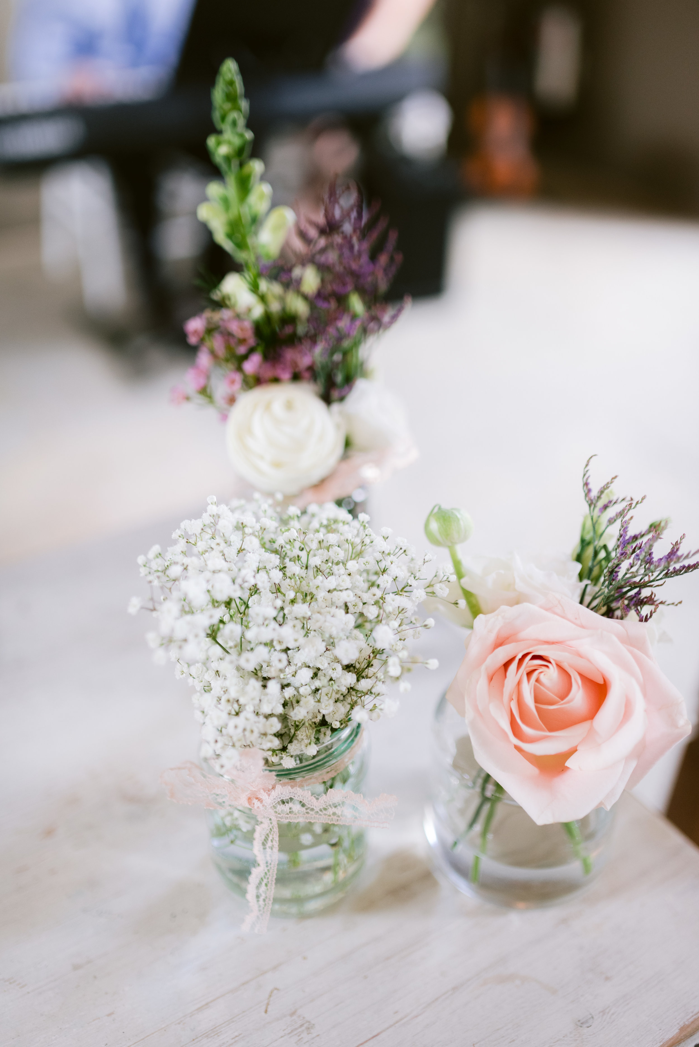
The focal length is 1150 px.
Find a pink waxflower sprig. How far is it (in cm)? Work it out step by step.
Position in the image: (233, 360)
Edges: (195, 360), (312, 360)
Span in the image = 312 - 195 = 117 px
Real span ≈ 5.4 cm
Depth = focal length * real span / span in the image = 1150 * 5.4 / 117 = 53.1 cm
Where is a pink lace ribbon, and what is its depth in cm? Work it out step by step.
Position in the image: (271, 815)
Edges: (169, 796), (384, 827)
Span in the image = sqrt((384 - 169)^2 + (827 - 796)^2) = 217 px
Real span ≈ 7.9 cm
Depth = focal length * real span / span in the image = 1150 * 7.9 / 217 = 41.9 cm
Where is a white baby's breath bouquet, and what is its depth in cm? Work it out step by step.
Position in the image: (287, 623)
Edges: (149, 639), (444, 595)
Span in the image = sqrt((444 - 149)^2 + (639 - 595)^2) = 298 px
Real span ≈ 10.4 cm
Depth = focal length * real span / span in the image = 1150 * 10.4 / 298 = 40.1 cm
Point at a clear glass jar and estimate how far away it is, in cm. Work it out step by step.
Position in the image: (502, 831)
Edges: (433, 773), (573, 892)
Span in the image = sqrt((573 - 433)^2 + (892 - 773)^2) = 184 px
Real span ≈ 7.2 cm
Depth = focal length * real span / span in the image = 1150 * 7.2 / 184 = 45.0 cm
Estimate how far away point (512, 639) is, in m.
0.394
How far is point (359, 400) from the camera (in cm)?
53.0
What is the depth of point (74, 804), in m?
0.498
